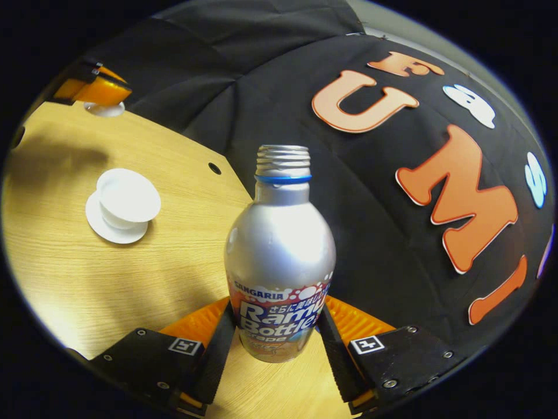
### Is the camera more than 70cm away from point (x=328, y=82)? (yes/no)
No

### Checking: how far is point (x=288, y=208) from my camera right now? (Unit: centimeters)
Roughly 8.6cm

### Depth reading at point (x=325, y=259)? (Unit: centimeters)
Roughly 8.5cm

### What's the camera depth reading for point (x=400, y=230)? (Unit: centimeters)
Roughly 34.9cm

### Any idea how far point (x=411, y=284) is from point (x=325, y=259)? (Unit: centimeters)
Roughly 39.6cm

